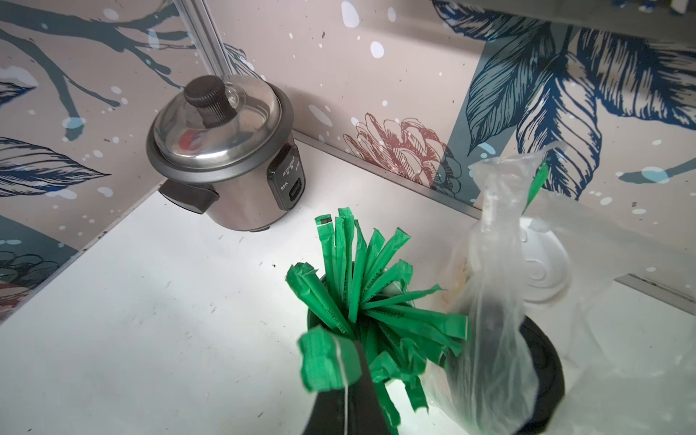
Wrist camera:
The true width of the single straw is two centimetres.
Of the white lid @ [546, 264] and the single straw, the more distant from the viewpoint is the white lid.
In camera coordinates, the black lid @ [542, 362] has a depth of eighteen centimetres.
